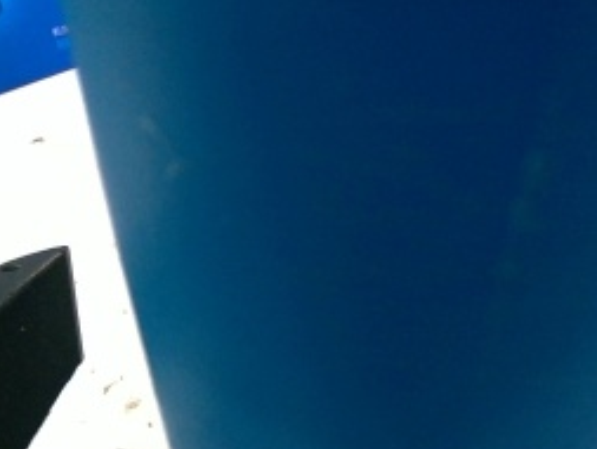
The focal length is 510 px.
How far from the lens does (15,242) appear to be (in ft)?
0.700

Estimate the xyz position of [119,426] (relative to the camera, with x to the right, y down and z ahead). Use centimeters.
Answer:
(-5.2, 5.9, 14.5)

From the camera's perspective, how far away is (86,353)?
0.167 m

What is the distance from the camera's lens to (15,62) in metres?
0.340

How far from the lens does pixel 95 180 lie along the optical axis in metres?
0.251

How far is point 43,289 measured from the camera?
0.083 meters

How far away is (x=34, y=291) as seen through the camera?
8.0cm

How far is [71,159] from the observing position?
26.8cm

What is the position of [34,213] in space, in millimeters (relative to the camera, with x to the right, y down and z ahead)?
(-122, -5, 230)

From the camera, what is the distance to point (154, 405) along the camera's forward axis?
151 mm

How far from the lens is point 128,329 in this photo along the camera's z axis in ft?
0.572
